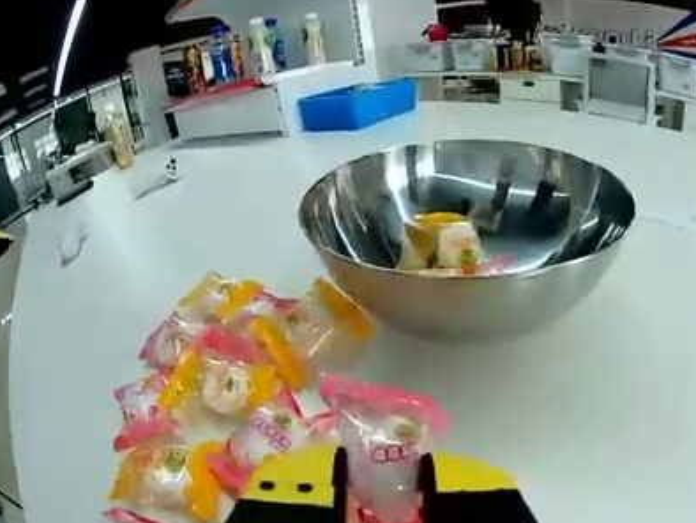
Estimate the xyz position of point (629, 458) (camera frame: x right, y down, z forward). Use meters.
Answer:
(0.135, 0.098, 0.124)

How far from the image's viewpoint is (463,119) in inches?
31.26

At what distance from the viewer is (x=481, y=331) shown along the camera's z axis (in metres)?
0.164

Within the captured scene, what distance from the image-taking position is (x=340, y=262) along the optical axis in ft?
0.547

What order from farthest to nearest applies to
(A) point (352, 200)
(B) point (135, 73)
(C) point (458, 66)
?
(B) point (135, 73)
(C) point (458, 66)
(A) point (352, 200)

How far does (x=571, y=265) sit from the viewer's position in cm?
12.6

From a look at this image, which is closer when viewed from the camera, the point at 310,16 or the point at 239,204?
the point at 239,204

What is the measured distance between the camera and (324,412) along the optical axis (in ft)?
0.642

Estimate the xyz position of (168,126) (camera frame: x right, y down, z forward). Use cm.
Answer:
(-350.9, -257.5, 625.6)

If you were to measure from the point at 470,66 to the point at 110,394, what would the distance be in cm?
261.8

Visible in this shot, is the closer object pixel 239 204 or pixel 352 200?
pixel 352 200

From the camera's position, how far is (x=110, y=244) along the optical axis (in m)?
0.517

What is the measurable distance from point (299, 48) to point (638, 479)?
1.299m

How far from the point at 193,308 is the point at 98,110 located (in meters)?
7.136

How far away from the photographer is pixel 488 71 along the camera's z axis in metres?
2.098

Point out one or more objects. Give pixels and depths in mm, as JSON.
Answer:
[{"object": "steel bowl", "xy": [504, 297], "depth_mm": 137}, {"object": "blue bin", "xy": [359, 105], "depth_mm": 808}, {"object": "pink-wrapped marshmallow", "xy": [380, 442], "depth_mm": 107}]

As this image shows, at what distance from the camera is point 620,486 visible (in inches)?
4.51

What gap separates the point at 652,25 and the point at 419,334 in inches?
283.87
